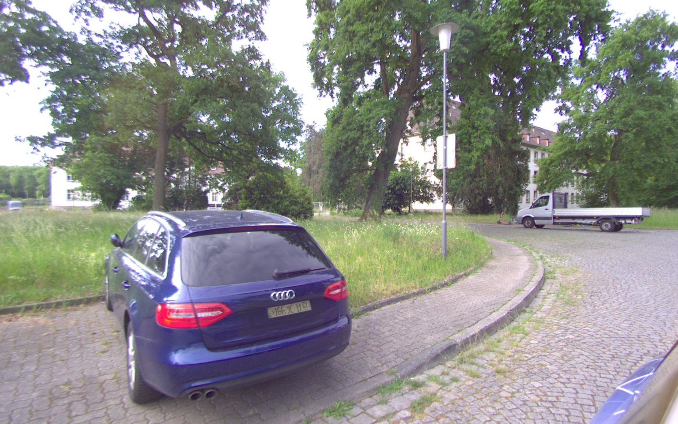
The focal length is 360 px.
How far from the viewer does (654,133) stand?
37976 millimetres

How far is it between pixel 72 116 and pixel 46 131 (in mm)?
1359

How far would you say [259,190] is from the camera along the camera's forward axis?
26.3m

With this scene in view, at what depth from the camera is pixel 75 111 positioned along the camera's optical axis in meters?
18.2

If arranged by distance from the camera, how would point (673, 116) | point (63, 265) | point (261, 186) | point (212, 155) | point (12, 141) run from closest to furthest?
point (63, 265) → point (12, 141) → point (212, 155) → point (261, 186) → point (673, 116)

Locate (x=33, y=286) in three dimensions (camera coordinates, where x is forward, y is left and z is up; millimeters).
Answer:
(5574, 4700, -1102)

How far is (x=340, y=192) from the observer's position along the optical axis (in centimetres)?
2537

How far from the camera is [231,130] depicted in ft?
73.6

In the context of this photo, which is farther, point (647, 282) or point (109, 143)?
point (109, 143)

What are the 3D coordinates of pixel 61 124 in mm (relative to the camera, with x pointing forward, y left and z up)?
(18300, 14106, 4274)

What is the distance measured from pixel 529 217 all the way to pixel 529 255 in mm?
15265

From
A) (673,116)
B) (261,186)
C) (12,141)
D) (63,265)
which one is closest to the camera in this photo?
(63,265)

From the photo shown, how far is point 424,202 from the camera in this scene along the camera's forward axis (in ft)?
175

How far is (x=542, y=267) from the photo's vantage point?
8328 mm

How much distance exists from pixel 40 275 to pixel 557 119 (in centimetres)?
5046

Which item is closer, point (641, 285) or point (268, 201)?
point (641, 285)

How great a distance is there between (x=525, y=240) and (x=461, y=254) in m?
9.35

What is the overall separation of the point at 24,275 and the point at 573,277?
10184 millimetres

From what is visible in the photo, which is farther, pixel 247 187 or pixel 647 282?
pixel 247 187

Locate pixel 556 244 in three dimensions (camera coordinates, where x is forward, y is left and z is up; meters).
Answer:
(14.22, -8.51, -1.22)

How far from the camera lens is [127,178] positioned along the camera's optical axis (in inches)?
1597

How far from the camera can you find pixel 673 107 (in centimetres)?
3847

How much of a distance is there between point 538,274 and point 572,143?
1700 inches
